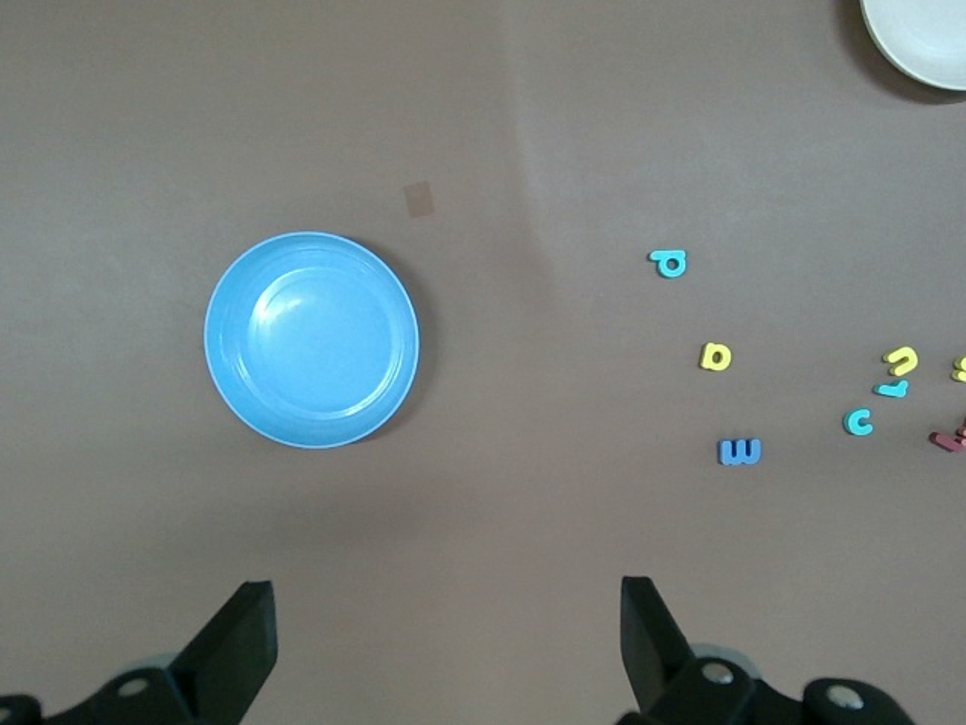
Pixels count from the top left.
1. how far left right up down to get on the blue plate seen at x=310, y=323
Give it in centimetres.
Left: 15.7 cm / up: 7.0 cm.
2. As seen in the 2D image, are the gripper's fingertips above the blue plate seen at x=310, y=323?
No.
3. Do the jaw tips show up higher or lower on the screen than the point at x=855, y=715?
Higher.
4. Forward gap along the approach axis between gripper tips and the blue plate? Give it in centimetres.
39.2 cm.
